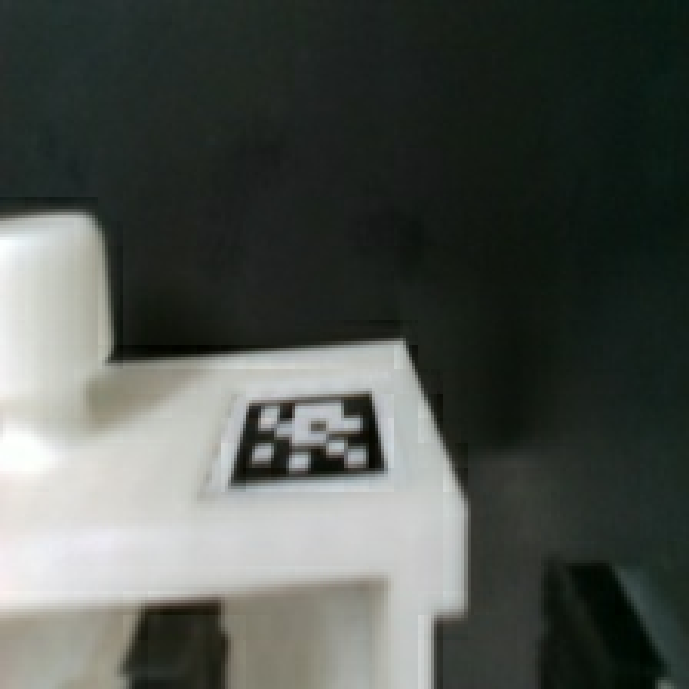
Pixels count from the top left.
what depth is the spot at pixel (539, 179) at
9.5 cm
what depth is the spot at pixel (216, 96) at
8.9 cm
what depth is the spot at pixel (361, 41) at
8.8 cm
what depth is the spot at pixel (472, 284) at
9.7 cm
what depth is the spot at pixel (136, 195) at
9.1 cm
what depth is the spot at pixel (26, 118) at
8.8 cm
